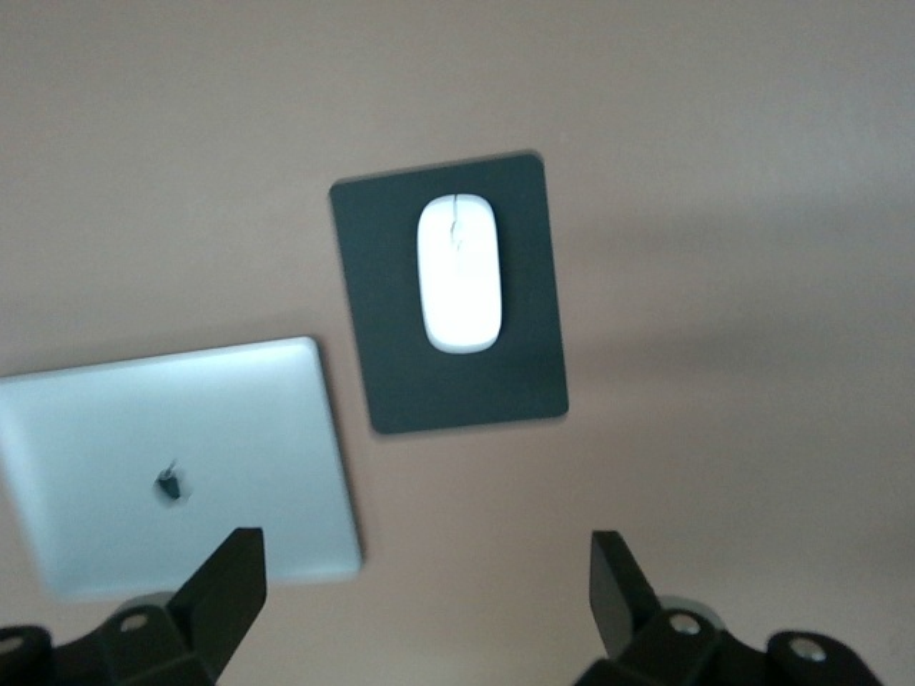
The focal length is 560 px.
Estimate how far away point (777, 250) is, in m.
0.407
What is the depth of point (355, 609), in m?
0.499
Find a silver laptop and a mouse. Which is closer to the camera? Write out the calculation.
Silver laptop: pixel (137, 460), depth ≈ 47.6 cm
Mouse: pixel (455, 232), depth ≈ 39.9 cm
Depths: 39.9 < 47.6
Closer to the camera: mouse
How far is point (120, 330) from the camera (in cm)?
45.7
